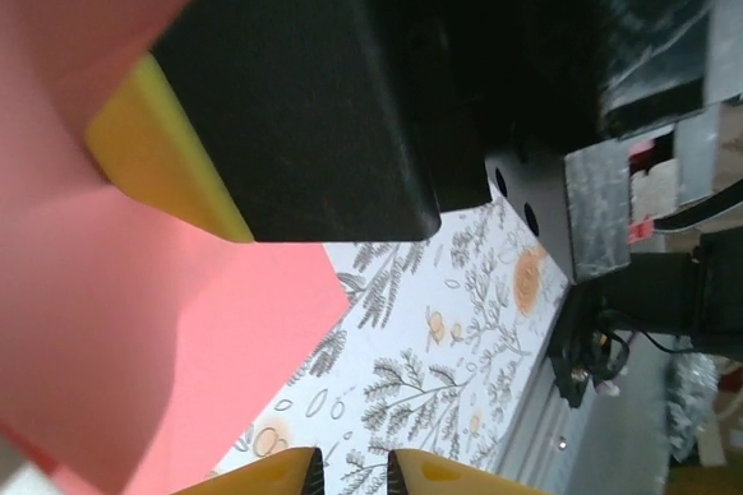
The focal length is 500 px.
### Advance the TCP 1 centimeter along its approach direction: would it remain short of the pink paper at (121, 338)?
Yes.

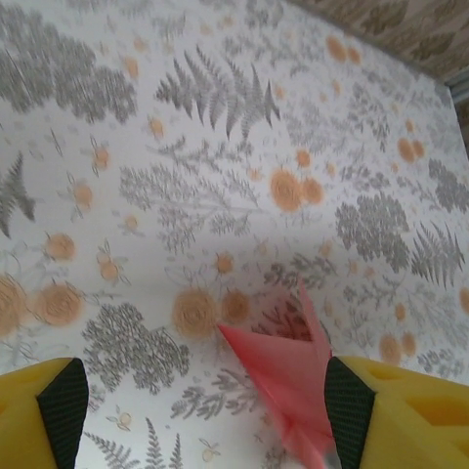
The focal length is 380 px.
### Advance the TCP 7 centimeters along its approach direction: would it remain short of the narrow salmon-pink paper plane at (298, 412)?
Yes.

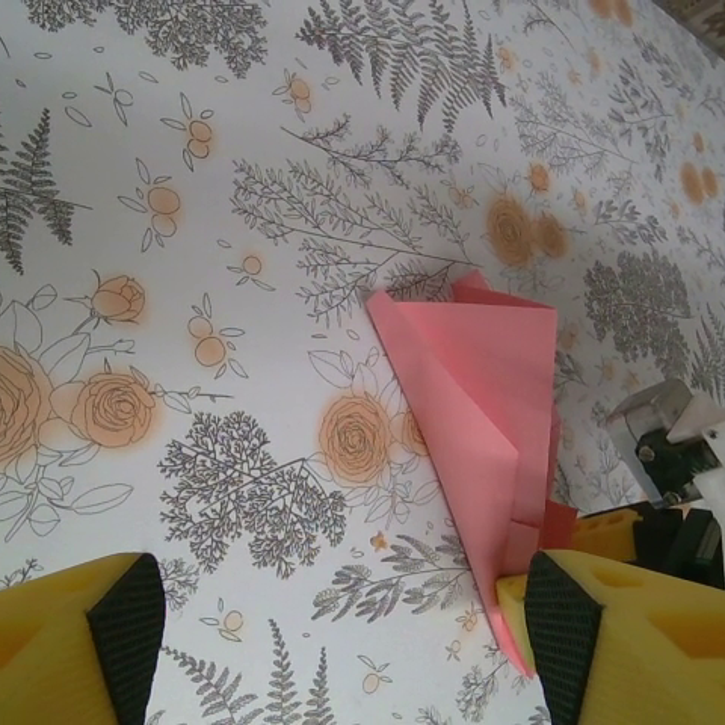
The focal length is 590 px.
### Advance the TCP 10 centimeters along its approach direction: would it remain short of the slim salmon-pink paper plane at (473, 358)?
Yes.

